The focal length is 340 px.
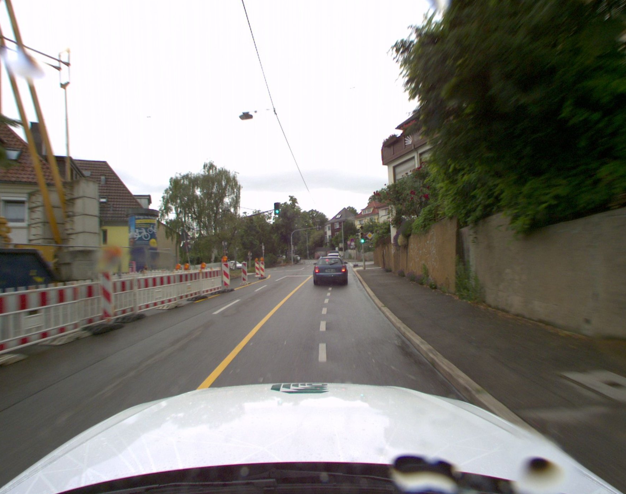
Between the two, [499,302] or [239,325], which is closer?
[239,325]

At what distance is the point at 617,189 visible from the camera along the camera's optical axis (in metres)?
5.26

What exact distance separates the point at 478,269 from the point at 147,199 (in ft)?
98.4

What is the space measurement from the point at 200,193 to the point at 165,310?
26467 mm

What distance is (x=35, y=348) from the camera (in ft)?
18.5

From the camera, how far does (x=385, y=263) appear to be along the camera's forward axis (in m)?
26.3

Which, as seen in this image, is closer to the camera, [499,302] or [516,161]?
[516,161]

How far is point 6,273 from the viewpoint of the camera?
5.63 m

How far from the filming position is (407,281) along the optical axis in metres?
16.1

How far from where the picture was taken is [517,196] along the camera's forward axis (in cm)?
686

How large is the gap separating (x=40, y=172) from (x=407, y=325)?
42.9 feet

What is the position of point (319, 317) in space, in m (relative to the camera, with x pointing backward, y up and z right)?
(-8.41, -1.71, 0.12)

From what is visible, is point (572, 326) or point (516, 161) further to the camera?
point (516, 161)

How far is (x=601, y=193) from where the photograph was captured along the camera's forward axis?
5.28 meters

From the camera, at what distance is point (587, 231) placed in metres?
5.51

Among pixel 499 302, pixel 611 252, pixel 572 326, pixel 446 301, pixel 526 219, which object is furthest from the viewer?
pixel 446 301

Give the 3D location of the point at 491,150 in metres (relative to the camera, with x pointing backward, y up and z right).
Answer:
(-6.50, 1.73, 3.21)

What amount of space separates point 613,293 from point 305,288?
11532 millimetres

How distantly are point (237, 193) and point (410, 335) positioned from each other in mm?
33141

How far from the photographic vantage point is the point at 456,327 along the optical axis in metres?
6.54

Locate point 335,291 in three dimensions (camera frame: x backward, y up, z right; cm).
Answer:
(-1463, -185, 87)

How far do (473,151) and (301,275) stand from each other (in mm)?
19853

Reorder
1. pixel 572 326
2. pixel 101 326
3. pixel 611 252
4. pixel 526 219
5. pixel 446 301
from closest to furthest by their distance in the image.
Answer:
1. pixel 611 252
2. pixel 572 326
3. pixel 526 219
4. pixel 101 326
5. pixel 446 301
